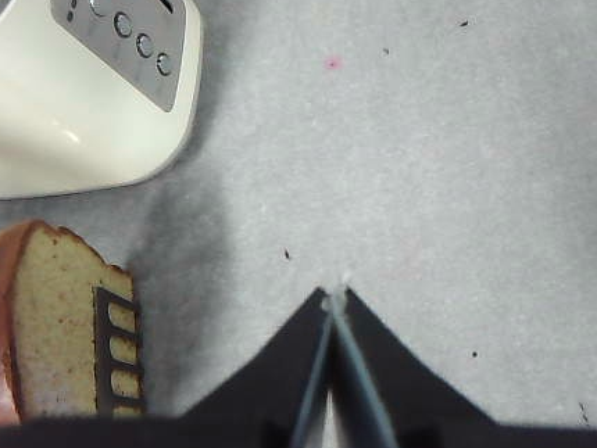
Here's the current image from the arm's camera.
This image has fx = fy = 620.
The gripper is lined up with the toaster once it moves 13.8 centimeters left and 2.3 centimeters up.
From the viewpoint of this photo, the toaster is 29.1 centimeters away.
